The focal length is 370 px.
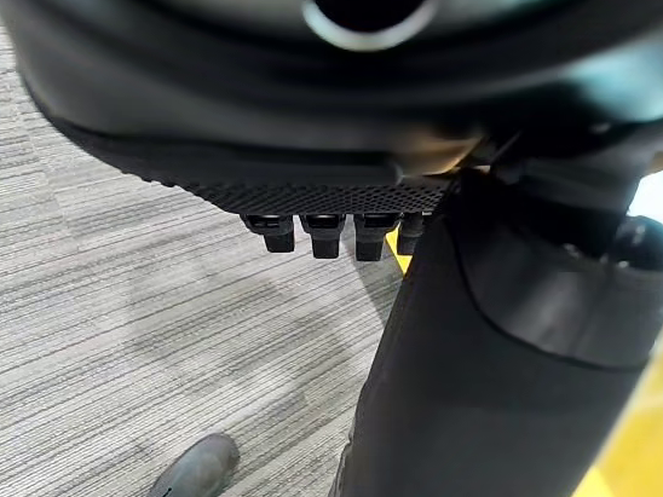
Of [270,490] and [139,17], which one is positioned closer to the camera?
[139,17]

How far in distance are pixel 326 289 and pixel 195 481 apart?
29.1 cm

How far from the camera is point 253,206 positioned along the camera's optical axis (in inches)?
3.58

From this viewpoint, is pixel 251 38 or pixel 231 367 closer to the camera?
pixel 251 38

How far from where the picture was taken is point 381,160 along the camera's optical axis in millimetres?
64

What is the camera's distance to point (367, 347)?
0.568 metres

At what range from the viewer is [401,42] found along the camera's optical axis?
47mm

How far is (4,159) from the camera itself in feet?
1.571

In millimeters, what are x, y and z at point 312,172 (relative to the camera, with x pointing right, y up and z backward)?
(-3, 14, -68)

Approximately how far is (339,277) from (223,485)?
0.311m

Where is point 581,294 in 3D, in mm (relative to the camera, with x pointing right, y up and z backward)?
(34, -6, -49)

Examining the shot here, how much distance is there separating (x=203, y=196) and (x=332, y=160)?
3.7 cm

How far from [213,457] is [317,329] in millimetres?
205

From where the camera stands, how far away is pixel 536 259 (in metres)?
0.049

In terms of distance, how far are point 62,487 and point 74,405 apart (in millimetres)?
87

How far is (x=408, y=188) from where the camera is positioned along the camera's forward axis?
76 mm

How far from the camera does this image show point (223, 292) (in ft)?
1.701

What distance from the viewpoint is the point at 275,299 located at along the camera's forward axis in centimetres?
53.9

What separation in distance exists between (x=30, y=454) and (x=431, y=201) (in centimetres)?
54.8

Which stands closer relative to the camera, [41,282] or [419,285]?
[419,285]

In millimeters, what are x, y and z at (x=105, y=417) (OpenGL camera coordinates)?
(-266, -200, -445)
